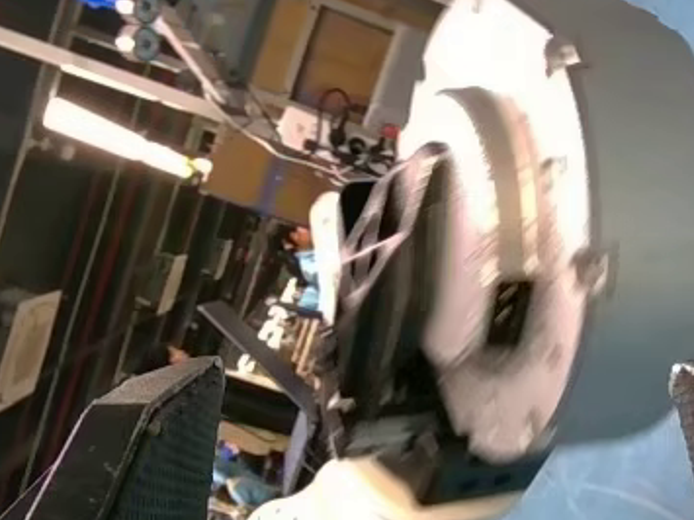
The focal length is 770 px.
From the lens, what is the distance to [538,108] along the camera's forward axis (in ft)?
0.364

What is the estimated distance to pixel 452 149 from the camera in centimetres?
12.7

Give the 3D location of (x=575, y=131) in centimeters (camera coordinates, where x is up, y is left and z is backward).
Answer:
(1.7, -3.0, -10.2)

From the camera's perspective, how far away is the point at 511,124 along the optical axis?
0.117 meters

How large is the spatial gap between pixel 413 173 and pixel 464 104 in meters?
0.021

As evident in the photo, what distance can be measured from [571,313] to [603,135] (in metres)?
0.024

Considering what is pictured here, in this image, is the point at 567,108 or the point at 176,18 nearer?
the point at 567,108

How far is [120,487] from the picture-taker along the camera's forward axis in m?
0.069

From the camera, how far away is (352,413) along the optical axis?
0.169 m

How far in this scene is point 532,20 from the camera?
111 millimetres

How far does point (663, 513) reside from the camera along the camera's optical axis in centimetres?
31.3

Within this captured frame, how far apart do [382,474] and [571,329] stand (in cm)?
12.4

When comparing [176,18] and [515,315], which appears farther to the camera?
[176,18]

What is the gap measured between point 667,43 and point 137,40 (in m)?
0.623

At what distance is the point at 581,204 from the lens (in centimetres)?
10.1

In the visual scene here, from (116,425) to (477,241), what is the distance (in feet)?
0.206

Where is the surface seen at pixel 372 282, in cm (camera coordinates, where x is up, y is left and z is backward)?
(-0.4, -0.5, -14.4)

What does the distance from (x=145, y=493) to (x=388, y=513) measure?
160mm

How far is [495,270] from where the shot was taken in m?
0.114

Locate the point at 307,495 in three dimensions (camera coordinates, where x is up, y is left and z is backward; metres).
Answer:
(-0.087, 0.014, -0.280)
